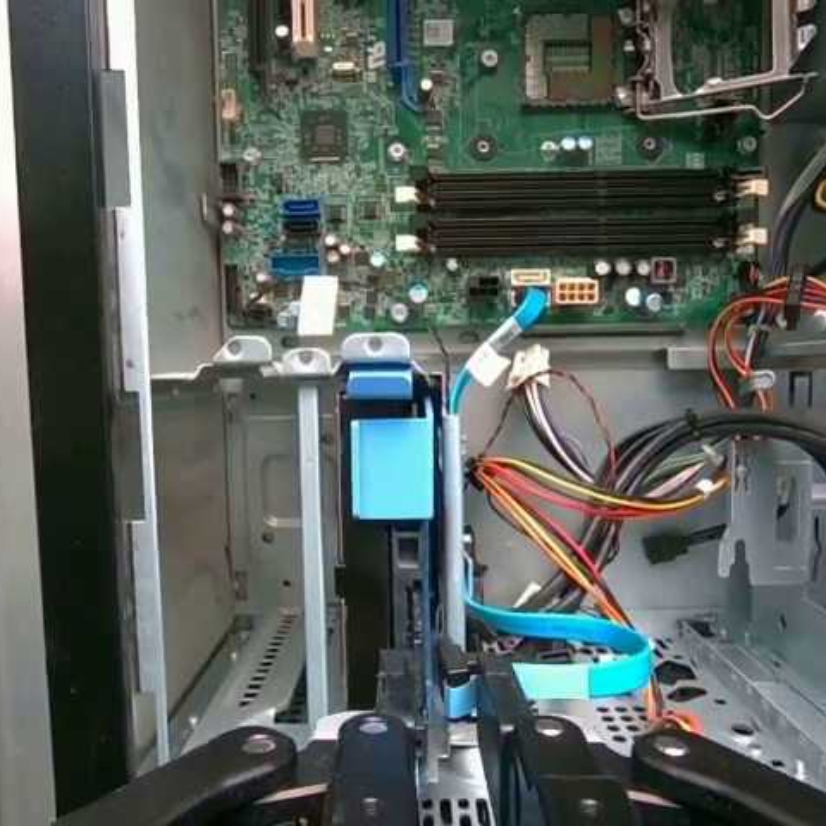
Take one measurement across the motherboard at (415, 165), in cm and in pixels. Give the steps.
Real size ≈ 24.1 cm
Opposite edges: (219, 165), (758, 165)
Size in the image = 758 - 219 = 539 px
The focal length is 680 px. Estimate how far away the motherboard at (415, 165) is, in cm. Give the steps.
Distance from the camera = focal length × real size / size in the image = 680 × 24.1 / 539 = 30.4 cm
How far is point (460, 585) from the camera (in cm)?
18.8
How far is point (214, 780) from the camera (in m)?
0.09
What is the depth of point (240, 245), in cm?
30.8
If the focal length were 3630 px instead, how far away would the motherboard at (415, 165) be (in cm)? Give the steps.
Distance from the camera = focal length × real size / size in the image = 3630 × 24.1 / 539 = 162.3 cm
